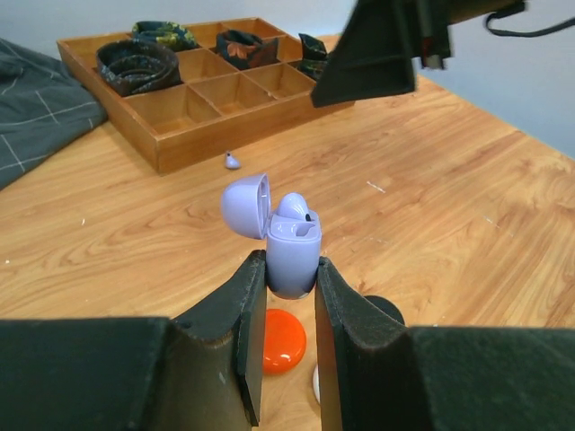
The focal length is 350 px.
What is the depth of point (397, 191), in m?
0.44
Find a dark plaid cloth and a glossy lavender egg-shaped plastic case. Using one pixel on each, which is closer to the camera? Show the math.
Dark plaid cloth: pixel (243, 48), depth: about 48.0 cm
Glossy lavender egg-shaped plastic case: pixel (294, 238), depth: about 12.3 cm
Compare the depths: 12.3 < 48.0
Closer to the camera: glossy lavender egg-shaped plastic case
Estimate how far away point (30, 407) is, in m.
0.03
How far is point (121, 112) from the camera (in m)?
0.39
